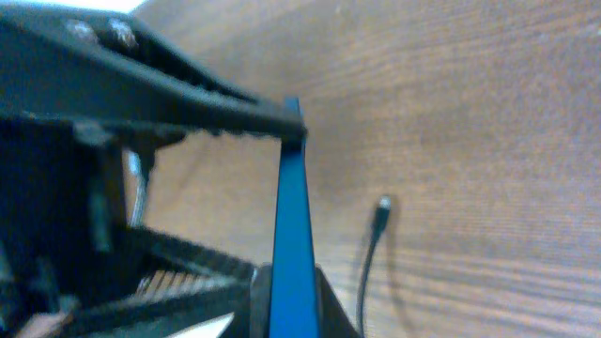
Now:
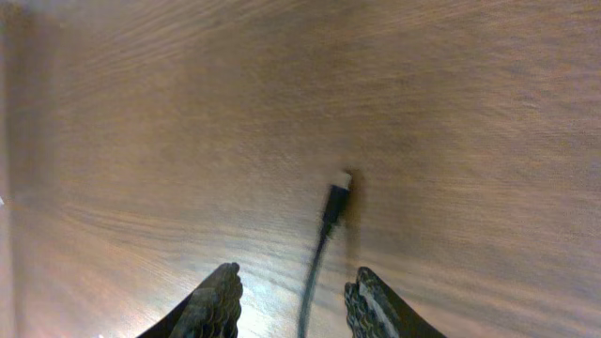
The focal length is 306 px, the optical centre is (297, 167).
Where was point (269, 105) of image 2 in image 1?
[324, 155]
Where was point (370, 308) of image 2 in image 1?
on the gripper
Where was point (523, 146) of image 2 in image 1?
[495, 178]
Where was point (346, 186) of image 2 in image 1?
[388, 207]
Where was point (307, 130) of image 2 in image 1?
[354, 172]
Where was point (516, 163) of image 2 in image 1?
[492, 187]
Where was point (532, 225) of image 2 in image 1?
[505, 223]
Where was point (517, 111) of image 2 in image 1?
[490, 158]
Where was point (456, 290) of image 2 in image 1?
[464, 269]
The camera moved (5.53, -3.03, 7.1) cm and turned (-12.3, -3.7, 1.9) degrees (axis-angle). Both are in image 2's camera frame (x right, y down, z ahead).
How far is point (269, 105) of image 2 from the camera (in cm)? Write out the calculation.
Same point in image 1: (324, 155)
Lens distortion: small
Without the rotation = (324, 155) rotated by (12.3, 3.7, -1.9) degrees = (344, 86)
Shift in x = 344 - 269 = 75 px
Pixels from centre = 344 - 297 = 47 px
Depth = (focal length * move right - pixels from centre * move ahead) / shift = (306 * 5.53 - 47 * 7.1) / 75 = (1692.18 - 333.7) / 75 = 1358.48 / 75 = 18.1 cm
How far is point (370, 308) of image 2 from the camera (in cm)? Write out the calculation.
Same point in image 1: it moves with the camera, so can't triangulate
Depth: about 7.3 cm
